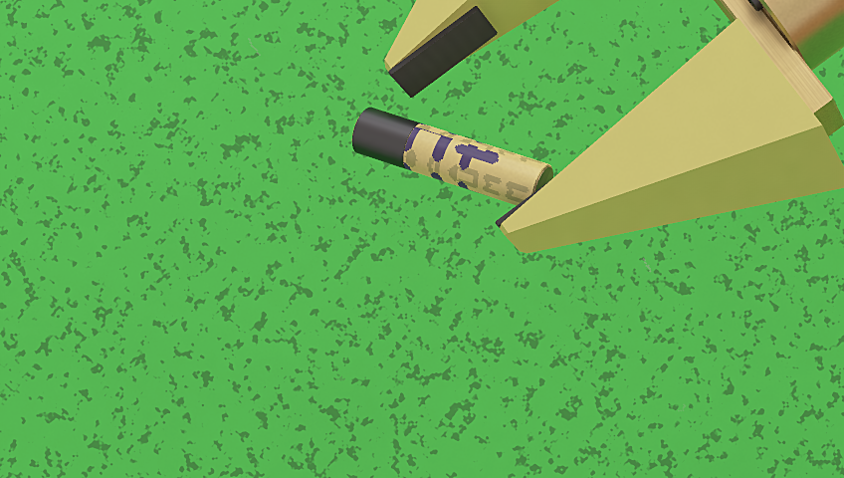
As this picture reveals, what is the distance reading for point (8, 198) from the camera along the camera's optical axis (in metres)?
0.830

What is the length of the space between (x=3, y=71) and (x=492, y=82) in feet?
0.459

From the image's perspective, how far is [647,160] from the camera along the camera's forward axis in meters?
0.598

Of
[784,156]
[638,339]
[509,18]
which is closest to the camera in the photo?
[784,156]

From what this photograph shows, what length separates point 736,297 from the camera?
827 millimetres

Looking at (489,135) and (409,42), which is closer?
(409,42)

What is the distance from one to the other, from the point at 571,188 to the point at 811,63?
0.058 m

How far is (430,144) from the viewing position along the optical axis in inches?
24.55

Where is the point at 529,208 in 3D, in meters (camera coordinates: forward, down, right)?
(0.609, -0.006, 0.023)

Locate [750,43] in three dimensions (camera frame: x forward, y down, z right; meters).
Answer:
(0.592, -0.040, 0.067)

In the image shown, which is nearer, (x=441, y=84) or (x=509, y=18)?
(x=509, y=18)

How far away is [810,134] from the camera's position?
587mm

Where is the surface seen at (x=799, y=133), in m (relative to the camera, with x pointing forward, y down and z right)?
(0.585, -0.021, 0.076)

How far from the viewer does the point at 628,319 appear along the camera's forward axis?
2.711 feet

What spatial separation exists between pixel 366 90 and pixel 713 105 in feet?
0.828

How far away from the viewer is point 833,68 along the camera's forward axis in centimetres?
83.5

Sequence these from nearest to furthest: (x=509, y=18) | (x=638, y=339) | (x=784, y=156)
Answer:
(x=784, y=156) < (x=509, y=18) < (x=638, y=339)

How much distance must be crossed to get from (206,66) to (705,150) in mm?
272

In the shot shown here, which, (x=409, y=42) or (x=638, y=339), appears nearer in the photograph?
(x=409, y=42)

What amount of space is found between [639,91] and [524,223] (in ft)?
0.764

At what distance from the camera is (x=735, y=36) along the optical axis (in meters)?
0.594

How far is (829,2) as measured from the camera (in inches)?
23.60

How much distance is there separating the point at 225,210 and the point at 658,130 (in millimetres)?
254
